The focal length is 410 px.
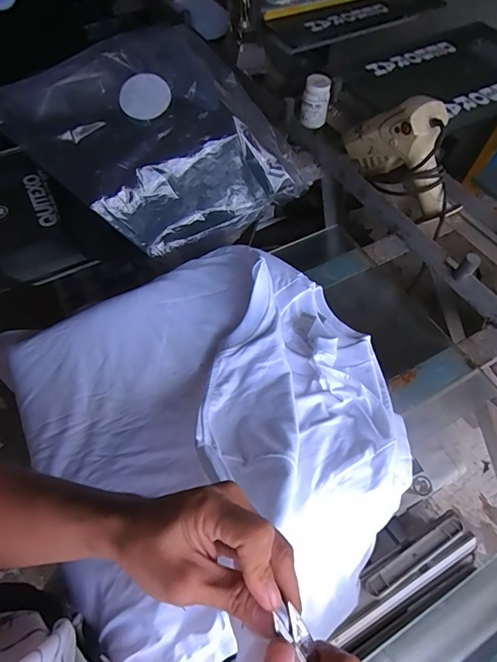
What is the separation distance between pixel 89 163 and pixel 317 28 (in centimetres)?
118.7

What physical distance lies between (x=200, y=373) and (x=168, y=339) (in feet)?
0.264

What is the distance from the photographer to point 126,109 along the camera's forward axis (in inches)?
29.12

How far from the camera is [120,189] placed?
70.1 centimetres

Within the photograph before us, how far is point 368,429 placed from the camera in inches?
20.45

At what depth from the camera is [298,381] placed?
580mm

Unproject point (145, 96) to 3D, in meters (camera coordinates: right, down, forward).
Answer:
(-0.187, -0.426, 0.748)

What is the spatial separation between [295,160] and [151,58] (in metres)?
0.372

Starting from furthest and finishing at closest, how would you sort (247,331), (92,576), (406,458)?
(247,331)
(406,458)
(92,576)

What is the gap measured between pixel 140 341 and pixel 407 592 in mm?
754

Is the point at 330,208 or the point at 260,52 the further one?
the point at 330,208

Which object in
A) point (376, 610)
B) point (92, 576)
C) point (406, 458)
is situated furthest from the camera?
point (376, 610)

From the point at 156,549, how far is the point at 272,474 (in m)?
0.189

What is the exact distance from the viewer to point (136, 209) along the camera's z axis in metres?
0.719

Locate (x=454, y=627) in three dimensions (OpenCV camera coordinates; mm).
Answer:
(399, 575, 797)

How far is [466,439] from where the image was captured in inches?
46.82

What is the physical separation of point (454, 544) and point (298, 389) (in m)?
0.630

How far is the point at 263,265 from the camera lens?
640 millimetres

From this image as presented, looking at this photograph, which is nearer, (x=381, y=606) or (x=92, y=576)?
(x=92, y=576)

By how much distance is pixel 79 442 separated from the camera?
1.770ft

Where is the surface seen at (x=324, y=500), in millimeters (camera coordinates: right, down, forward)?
(88, 197, 477)

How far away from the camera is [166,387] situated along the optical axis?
1.904 feet

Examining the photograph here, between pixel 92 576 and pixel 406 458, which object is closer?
pixel 92 576
